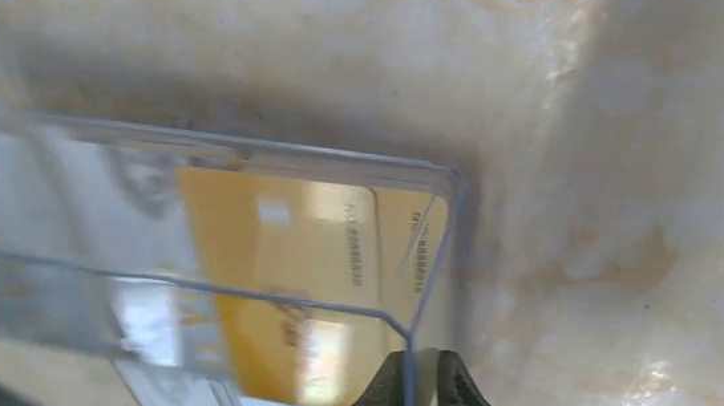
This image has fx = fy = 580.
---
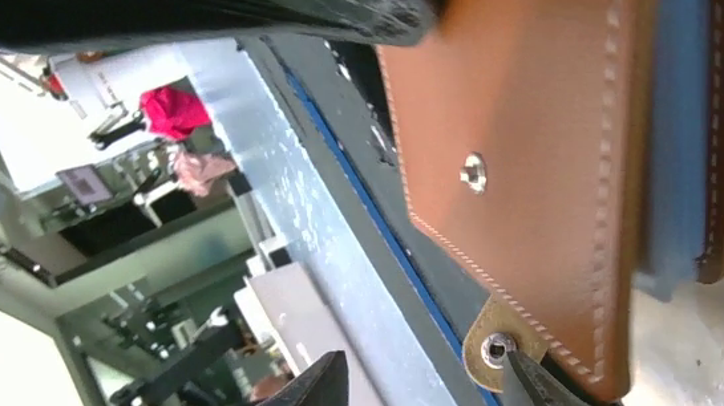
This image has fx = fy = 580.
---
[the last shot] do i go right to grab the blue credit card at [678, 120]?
yep

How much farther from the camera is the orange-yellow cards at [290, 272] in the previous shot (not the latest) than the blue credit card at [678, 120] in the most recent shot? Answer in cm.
9.9 cm

